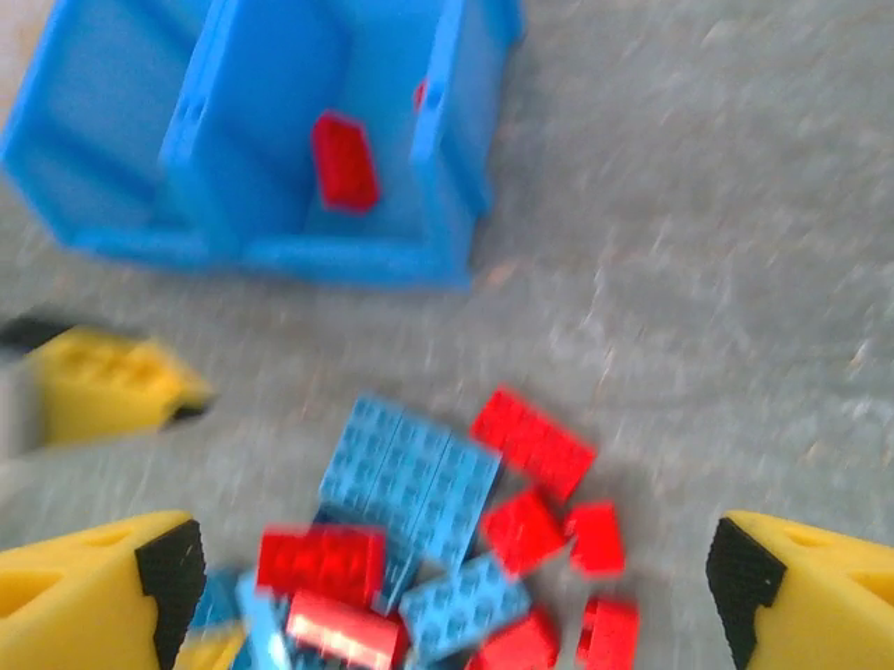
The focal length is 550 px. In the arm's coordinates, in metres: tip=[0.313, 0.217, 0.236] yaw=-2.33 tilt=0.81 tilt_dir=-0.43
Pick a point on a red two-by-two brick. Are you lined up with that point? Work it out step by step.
Red two-by-two brick: at (333, 561)
Going straight down, the gripper lands at: (577, 511)
Gap right in the image: about -0.123 m
Gap up in the image: about -0.026 m
Image right, in the arm's axes = (cos(yaw), sin(yaw)) = (cos(-2.33), sin(-2.33)) = (-0.688, -0.725)
Image up, in the arm's axes = (-sin(yaw), cos(yaw)) = (0.725, -0.688)
Move = gap right * image right + gap up * image up = -0.123 * (-0.688, -0.725) + (-0.026) * (0.725, -0.688) = (0.066, 0.107) m
New position = tip + move = (0.313, 0.217) + (0.066, 0.107) = (0.379, 0.324) m
Distance to move = sqrt(0.066^2 + 0.107^2) = 0.126 m
Lined up (within 0.02 m)? 0.126 >= 0.02, so no
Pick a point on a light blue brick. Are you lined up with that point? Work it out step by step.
Light blue brick: at (454, 610)
Going straight down, the gripper lands at: (577, 511)
Gap right in the image: about -0.066 m
Gap up in the image: about -0.050 m
Image right, in the arm's axes = (cos(yaw), sin(yaw)) = (cos(-2.33), sin(-2.33)) = (-0.688, -0.725)
Image up, in the arm's axes = (-sin(yaw), cos(yaw)) = (0.725, -0.688)
Move = gap right * image right + gap up * image up = -0.066 * (-0.688, -0.725) + (-0.050) * (0.725, -0.688) = (0.009, 0.082) m
New position = tip + move = (0.313, 0.217) + (0.009, 0.082) = (0.322, 0.299) m
Distance to move = sqrt(0.009^2 + 0.082^2) = 0.082 m
Lined up (within 0.02 m)? 0.082 >= 0.02, so no
